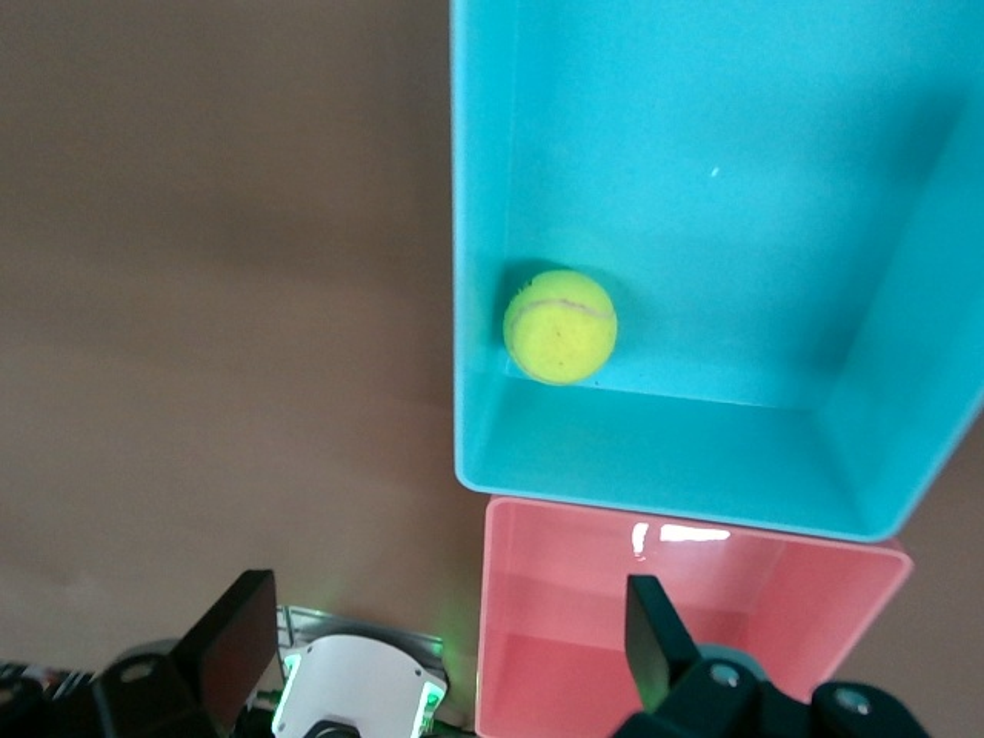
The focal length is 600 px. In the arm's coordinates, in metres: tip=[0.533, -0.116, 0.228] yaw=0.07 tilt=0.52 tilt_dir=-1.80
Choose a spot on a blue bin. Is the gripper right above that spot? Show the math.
Blue bin: pixel (760, 169)
Spot straight below the gripper: (528, 281)
Error right in the image ~ 0.113 m
Error up in the image ~ 0.053 m
Image right, in the arm's axes = (cos(yaw), sin(yaw)) = (cos(0.07), sin(0.07)) = (0.998, 0.070)
Image up, in the arm's axes = (-sin(yaw), cos(yaw)) = (-0.070, 0.998)
Move = error right * image right + error up * image up = 0.113 * (0.998, 0.070) + 0.053 * (-0.070, 0.998) = (0.109, 0.061) m
Goal = tip + move = (0.533, -0.116) + (0.109, 0.061) = (0.642, -0.055) m
Distance to move = sqrt(0.109**2 + 0.061**2) = 0.125 m
Lined up (within 0.02 m)? 0.125 >= 0.02, so no
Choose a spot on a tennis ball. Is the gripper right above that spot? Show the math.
Tennis ball: pixel (558, 323)
Spot straight below the gripper: (528, 281)
Error right in the image ~ 0.018 m
Error up in the image ~ -0.014 m
Image right, in the arm's axes = (cos(yaw), sin(yaw)) = (cos(0.07), sin(0.07)) = (0.998, 0.070)
Image up, in the arm's axes = (-sin(yaw), cos(yaw)) = (-0.070, 0.998)
Move = error right * image right + error up * image up = 0.018 * (0.998, 0.070) + (-0.014) * (-0.070, 0.998) = (0.019, -0.013) m
Goal = tip + move = (0.533, -0.116) + (0.019, -0.013) = (0.552, -0.129) m
Distance to move = sqrt(0.019**2 + (-0.013)**2) = 0.023 m
Lined up (within 0.02 m)? 0.023 >= 0.02, so no
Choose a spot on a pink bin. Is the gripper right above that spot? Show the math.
Pink bin: pixel (791, 600)
Spot straight below the gripper: (528, 281)
Error right in the image ~ 0.201 m
Error up in the image ~ -0.250 m
Image right, in the arm's axes = (cos(yaw), sin(yaw)) = (cos(0.07), sin(0.07)) = (0.998, 0.070)
Image up, in the arm's axes = (-sin(yaw), cos(yaw)) = (-0.070, 0.998)
Move = error right * image right + error up * image up = 0.201 * (0.998, 0.070) + (-0.250) * (-0.070, 0.998) = (0.218, -0.235) m
Goal = tip + move = (0.533, -0.116) + (0.218, -0.235) = (0.751, -0.351) m
Distance to move = sqrt(0.218**2 + (-0.235)**2) = 0.321 m
Lined up (within 0.02 m)? 0.321 >= 0.02, so no
